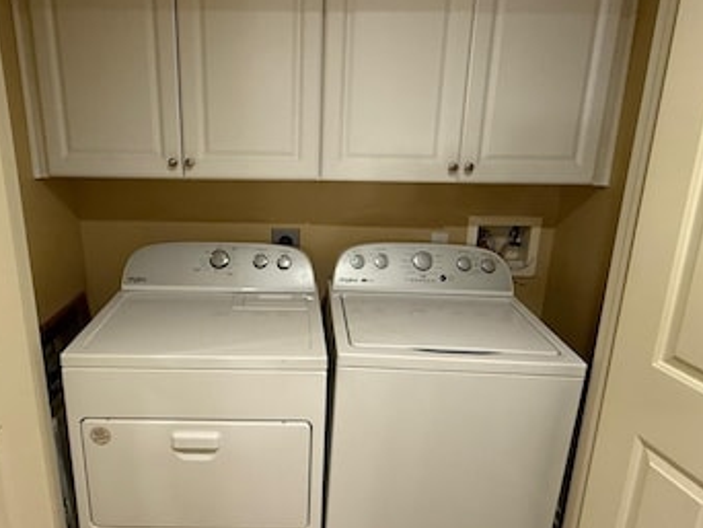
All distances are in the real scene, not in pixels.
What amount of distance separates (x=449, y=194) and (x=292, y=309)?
2.50ft

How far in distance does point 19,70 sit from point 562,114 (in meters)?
1.65

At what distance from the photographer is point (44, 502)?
1254mm

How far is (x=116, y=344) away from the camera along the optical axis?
133 cm

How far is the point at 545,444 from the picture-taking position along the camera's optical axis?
1.46 meters

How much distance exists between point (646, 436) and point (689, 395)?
6.6 inches

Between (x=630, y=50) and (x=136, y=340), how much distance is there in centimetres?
166

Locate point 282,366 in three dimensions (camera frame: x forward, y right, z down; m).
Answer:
(1.33, -0.19, 0.27)

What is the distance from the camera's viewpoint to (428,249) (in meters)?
1.86

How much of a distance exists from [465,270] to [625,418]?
720 mm

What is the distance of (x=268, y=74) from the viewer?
152cm

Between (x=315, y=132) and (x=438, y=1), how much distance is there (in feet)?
1.69

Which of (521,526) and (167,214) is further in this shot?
(167,214)

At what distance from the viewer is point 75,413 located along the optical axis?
51.6 inches

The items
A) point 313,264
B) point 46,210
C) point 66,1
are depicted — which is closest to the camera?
point 66,1

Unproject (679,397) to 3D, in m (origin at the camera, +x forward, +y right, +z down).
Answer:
(1.13, 0.66, 0.27)

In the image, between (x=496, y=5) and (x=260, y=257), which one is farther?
(x=260, y=257)

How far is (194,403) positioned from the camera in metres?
1.33

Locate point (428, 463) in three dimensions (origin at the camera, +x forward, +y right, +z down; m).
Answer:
(1.45, 0.20, 0.55)

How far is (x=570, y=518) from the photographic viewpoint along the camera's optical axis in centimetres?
153

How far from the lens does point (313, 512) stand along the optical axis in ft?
4.92

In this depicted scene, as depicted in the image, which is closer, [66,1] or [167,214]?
[66,1]

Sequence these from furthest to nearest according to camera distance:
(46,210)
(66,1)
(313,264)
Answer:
(313,264) → (46,210) → (66,1)
